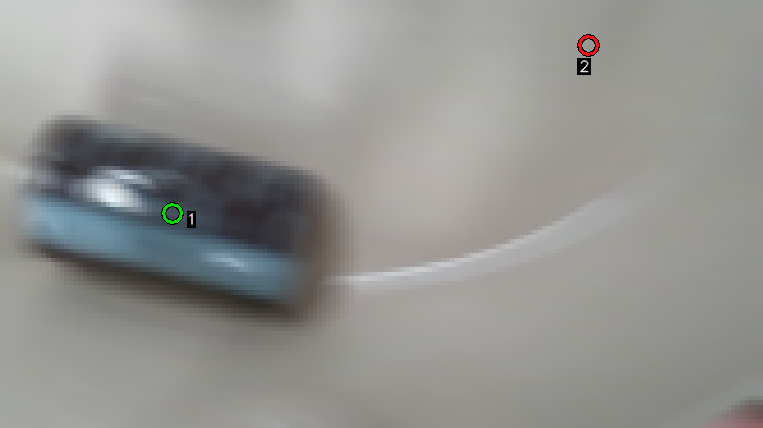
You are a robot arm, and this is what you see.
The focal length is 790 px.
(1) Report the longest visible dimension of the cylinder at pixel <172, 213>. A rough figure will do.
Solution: Approx. 5cm.
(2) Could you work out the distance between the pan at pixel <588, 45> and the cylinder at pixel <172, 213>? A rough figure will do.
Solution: Approx. 8cm.
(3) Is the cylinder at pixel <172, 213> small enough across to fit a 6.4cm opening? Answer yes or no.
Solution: Yes.
